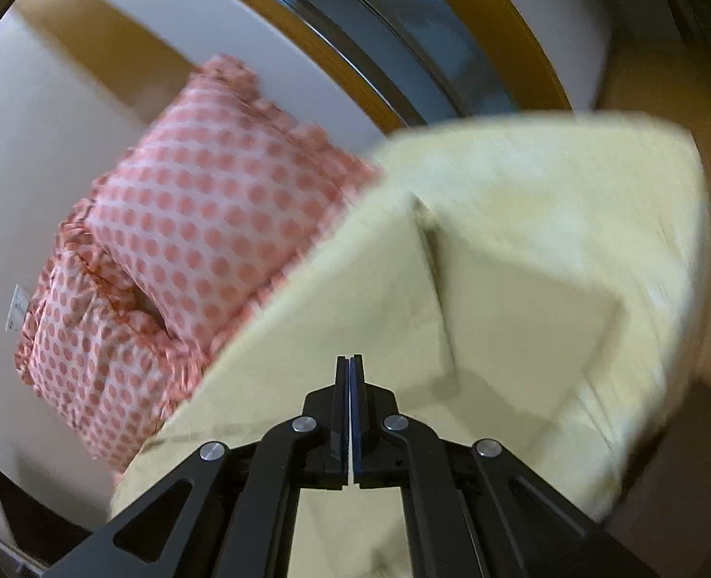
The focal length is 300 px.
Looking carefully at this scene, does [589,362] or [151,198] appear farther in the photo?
[151,198]

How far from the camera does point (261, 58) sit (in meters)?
0.473

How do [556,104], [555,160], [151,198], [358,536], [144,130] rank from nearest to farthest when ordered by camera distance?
[358,536] < [555,160] < [151,198] < [144,130] < [556,104]

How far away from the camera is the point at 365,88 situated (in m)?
0.585

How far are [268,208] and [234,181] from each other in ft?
0.220

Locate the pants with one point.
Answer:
[374,304]

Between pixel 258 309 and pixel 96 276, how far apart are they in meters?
0.388

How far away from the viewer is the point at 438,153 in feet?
1.036

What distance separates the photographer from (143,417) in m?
0.430

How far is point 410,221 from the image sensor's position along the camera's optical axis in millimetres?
247

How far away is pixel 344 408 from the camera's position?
0.091m

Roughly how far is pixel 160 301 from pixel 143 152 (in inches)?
10.54

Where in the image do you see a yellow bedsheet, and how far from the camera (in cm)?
[566,194], 14.5 cm

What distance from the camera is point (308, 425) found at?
7.9 cm

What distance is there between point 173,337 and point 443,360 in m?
0.533

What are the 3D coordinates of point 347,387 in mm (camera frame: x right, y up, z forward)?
(-3, -35, 101)

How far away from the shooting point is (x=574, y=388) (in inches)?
3.51

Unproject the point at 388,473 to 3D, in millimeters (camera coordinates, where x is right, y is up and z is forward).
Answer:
(9, -48, 67)

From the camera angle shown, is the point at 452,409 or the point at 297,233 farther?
the point at 297,233
